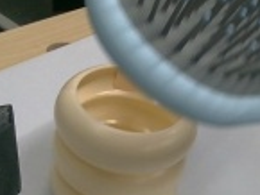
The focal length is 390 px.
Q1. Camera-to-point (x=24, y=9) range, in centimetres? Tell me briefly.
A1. Approximately 194.7 centimeters.

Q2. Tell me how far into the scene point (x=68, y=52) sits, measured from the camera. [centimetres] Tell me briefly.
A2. The depth is 49.3 centimeters.

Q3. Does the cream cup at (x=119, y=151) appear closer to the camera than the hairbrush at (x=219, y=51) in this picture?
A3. No

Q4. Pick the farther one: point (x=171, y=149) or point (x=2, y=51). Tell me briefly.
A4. Point (x=2, y=51) is further away.

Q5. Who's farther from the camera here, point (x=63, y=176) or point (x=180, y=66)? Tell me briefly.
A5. Point (x=63, y=176) is further away.

